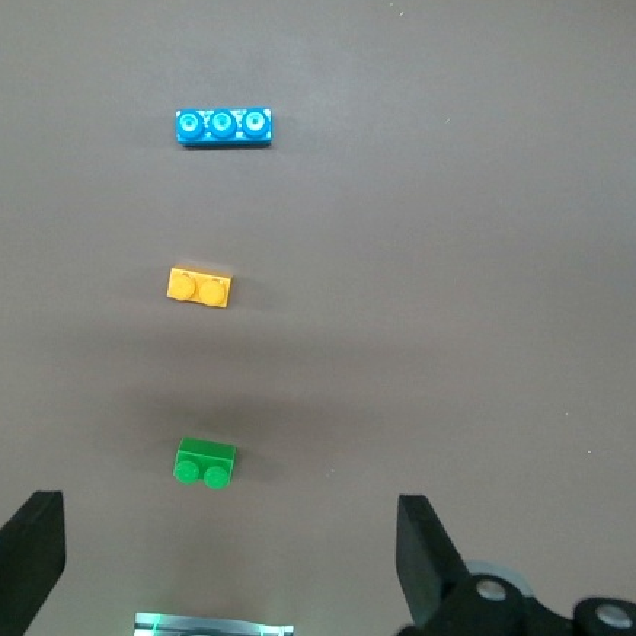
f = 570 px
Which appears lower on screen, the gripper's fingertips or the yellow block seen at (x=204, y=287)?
the gripper's fingertips

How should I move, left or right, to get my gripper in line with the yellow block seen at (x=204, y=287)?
left

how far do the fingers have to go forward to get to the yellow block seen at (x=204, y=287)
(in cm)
about 41.6 cm

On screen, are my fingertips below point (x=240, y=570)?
no

